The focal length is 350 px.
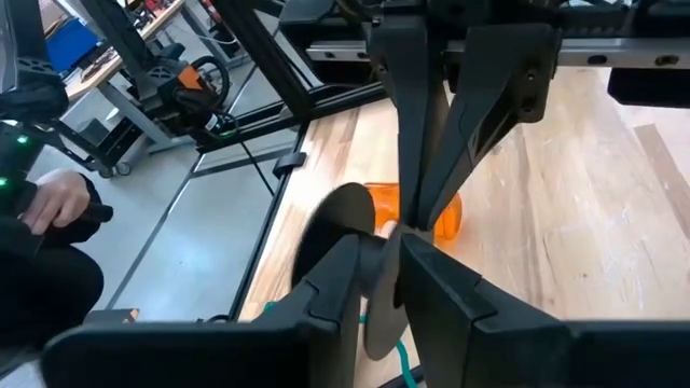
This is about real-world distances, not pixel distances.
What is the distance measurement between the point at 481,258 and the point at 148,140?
3495mm

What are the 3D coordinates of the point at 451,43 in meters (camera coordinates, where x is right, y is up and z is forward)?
(0.045, 0.062, 0.145)

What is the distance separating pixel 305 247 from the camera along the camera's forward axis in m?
0.141

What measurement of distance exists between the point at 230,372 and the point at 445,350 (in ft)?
0.168

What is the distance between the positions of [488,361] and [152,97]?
0.695 metres

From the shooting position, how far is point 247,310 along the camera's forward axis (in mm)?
396

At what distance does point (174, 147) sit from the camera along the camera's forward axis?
9.904 feet

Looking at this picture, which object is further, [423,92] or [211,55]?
[211,55]

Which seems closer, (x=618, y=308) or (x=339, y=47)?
(x=339, y=47)

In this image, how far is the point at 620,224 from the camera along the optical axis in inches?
10.61

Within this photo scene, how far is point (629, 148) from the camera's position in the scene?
0.305 m

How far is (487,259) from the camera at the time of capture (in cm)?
30.3

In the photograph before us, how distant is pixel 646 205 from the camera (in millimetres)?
270

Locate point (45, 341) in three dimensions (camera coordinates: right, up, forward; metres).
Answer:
(-0.584, -0.293, 0.678)

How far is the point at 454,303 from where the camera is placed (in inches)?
2.64

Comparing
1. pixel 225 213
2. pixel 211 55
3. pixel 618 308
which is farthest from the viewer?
pixel 211 55

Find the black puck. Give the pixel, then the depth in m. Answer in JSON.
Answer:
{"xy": [336, 211], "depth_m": 0.151}

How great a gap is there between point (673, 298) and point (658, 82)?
0.553 feet
